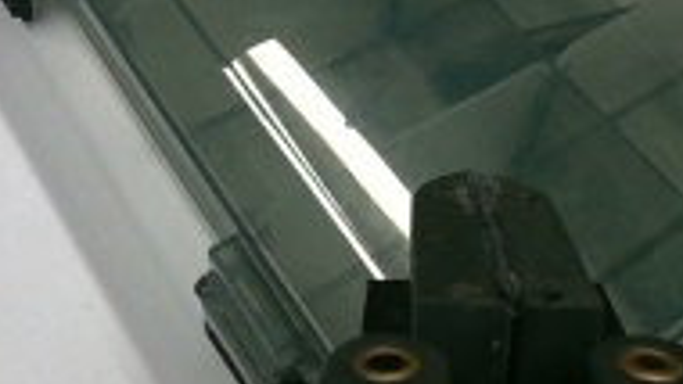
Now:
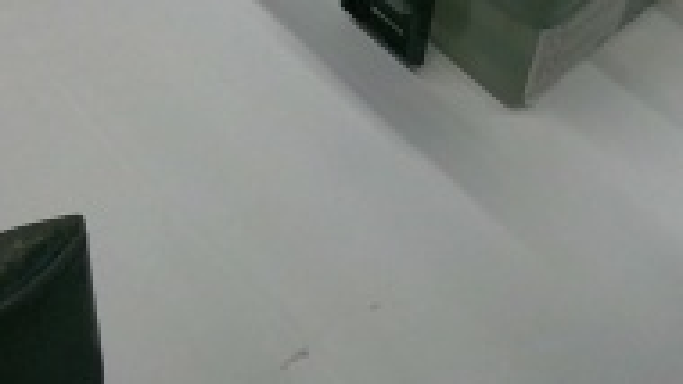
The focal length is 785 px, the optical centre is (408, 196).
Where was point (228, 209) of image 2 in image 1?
out of view
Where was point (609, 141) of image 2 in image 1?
out of view
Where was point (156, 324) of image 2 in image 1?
out of view
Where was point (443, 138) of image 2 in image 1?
out of view
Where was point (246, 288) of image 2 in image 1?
out of view
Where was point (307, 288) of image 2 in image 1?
out of view
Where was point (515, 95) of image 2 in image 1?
out of view
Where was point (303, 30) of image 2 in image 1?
[153, 350]
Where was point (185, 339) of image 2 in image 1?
out of view
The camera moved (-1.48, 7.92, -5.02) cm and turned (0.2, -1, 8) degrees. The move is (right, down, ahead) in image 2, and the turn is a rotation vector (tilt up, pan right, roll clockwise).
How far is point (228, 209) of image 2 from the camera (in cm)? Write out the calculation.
Same point in image 1: out of view, so can't triangulate
Estimated depth ≈ 17.4 cm
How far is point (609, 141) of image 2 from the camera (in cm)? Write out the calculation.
Same point in image 1: out of view, so can't triangulate
Estimated depth ≈ 18.6 cm
